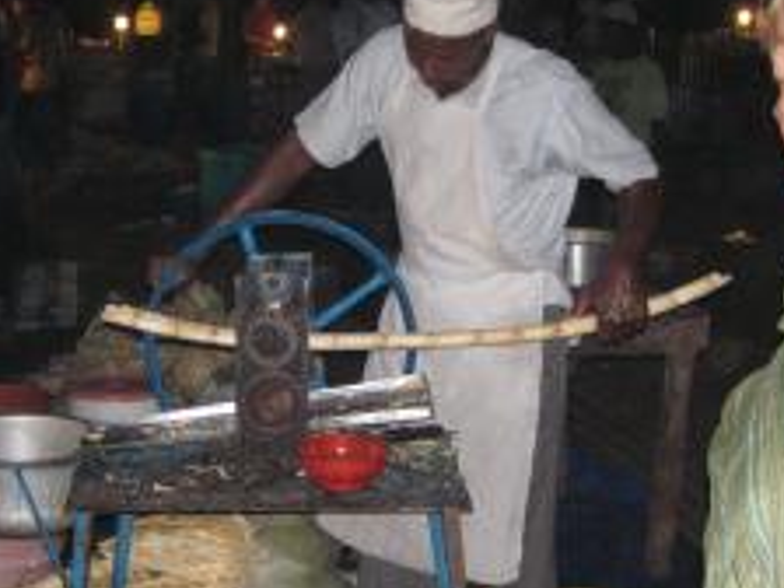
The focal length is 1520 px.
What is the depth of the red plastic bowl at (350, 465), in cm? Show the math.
Edge pixels: (300, 460), (387, 460)
True size ≈ 21.6 cm
Size in the image = 387 - 300 = 87 px
Depth = focal length × true size / size in the image = 1520 × 21.6 / 87 = 377.4 cm
